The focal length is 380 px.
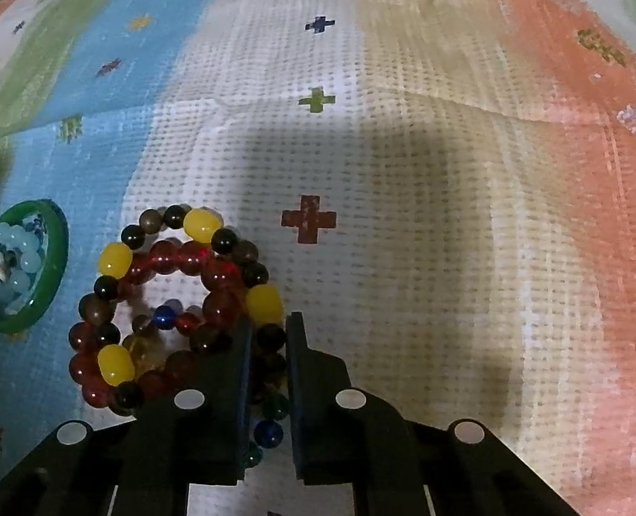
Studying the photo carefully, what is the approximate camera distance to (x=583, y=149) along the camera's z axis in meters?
0.142

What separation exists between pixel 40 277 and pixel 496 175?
0.675ft

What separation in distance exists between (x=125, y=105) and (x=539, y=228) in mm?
210

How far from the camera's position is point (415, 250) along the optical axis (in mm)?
133

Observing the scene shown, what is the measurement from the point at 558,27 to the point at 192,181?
247 millimetres

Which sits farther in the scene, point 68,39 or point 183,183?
point 68,39

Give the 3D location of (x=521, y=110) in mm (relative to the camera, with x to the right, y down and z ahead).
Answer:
(98, -67, 152)

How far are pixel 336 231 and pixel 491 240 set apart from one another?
0.058 m

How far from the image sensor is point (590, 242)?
0.127m

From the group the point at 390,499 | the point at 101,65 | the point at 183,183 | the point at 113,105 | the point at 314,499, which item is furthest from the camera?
the point at 101,65

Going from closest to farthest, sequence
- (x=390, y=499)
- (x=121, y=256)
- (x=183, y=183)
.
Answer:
(x=390, y=499) → (x=121, y=256) → (x=183, y=183)

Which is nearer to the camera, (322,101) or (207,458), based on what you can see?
(207,458)

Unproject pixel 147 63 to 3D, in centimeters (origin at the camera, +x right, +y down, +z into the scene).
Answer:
(-10.1, -11.8, 19.1)

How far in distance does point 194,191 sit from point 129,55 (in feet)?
0.436

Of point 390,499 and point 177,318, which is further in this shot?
point 177,318

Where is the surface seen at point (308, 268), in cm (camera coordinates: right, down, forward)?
(-0.3, 0.4, 13.4)

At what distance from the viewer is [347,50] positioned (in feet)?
0.566

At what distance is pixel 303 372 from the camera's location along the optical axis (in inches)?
3.46

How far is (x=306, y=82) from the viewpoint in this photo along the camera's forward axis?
16.6cm

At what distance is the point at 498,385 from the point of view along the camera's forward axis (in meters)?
0.114

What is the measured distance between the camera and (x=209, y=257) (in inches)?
5.23

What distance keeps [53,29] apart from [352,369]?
0.368 metres

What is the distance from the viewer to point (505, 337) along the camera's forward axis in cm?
11.9
